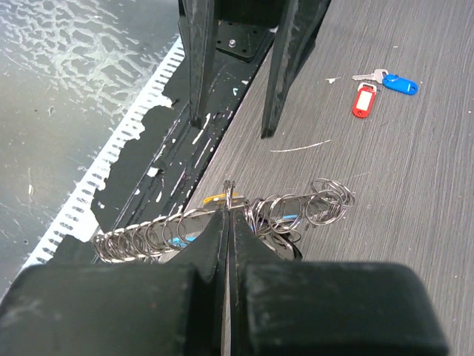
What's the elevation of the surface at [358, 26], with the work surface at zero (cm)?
Measured up from the work surface, the surface at [358, 26] is at 0.0cm.
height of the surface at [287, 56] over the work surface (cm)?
The surface at [287, 56] is 22.8cm above the work surface.
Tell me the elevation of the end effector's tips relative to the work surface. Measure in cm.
To bring its tips level with the work surface, the hand must descend 18.2cm.
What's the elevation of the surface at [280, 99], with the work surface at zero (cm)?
The surface at [280, 99] is 21.6cm above the work surface.
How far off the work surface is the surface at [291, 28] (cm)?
Relative to the work surface, the height of the surface at [291, 28] is 23.5cm.
